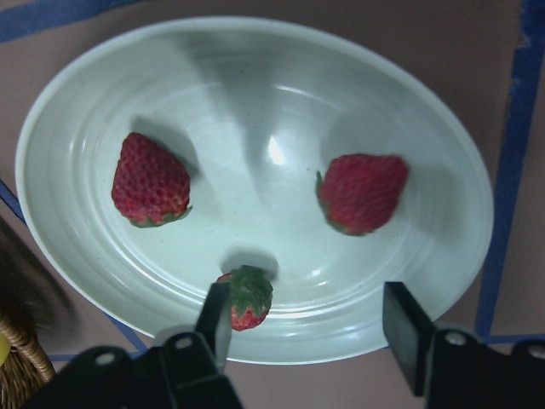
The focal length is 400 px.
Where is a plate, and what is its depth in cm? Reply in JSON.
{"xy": [256, 101], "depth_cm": 14.5}
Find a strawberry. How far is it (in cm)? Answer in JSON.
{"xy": [150, 191], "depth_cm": 15.3}
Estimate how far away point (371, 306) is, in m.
0.213
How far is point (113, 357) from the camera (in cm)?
9.9
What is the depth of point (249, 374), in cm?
31.3
